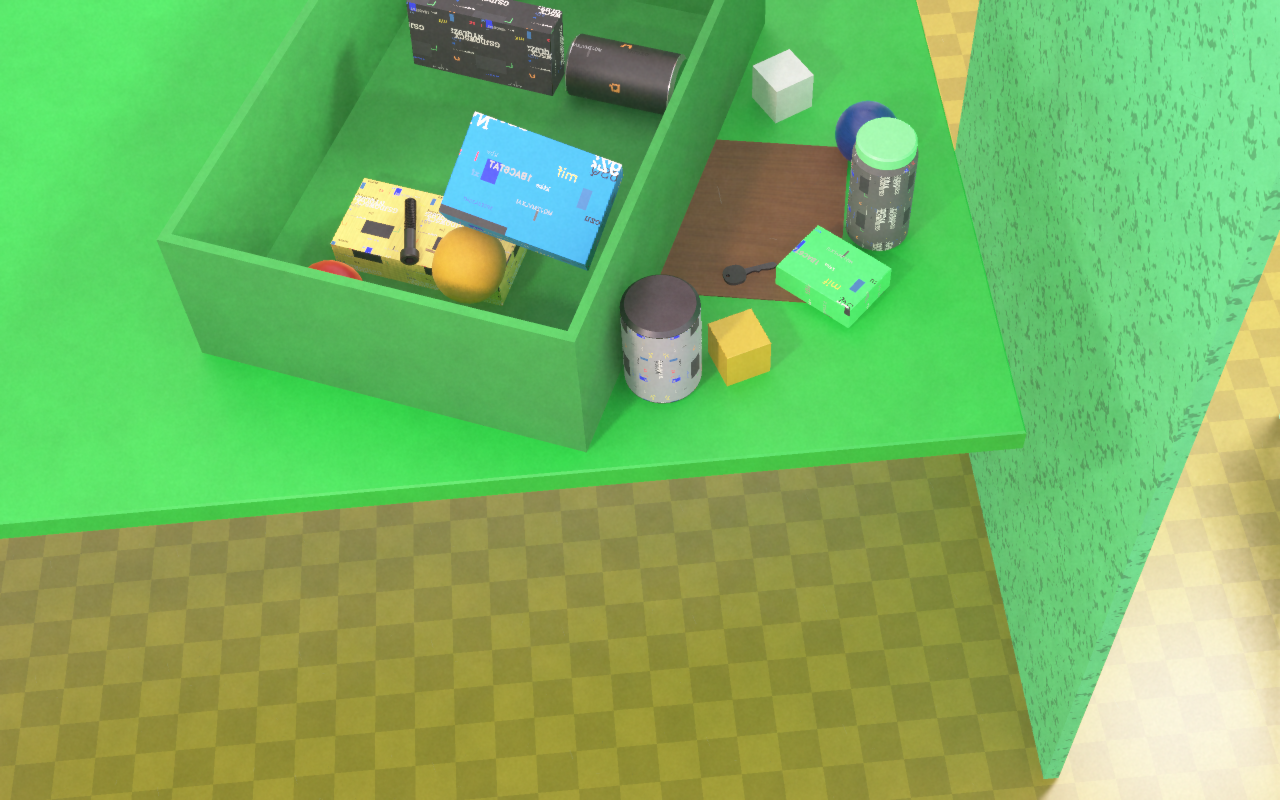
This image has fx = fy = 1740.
Estimate the camera's range to the box at pixel x=490, y=41. Measure in metres.
1.79
Estimate the camera's range to the cube at pixel x=782, y=86. Measure in metres.
1.82
Estimate the camera's range to the key at pixel x=741, y=273. Measure in metres.
1.73
Estimate the camera's range to the bolt at pixel x=409, y=234. Measure in metres.
1.71
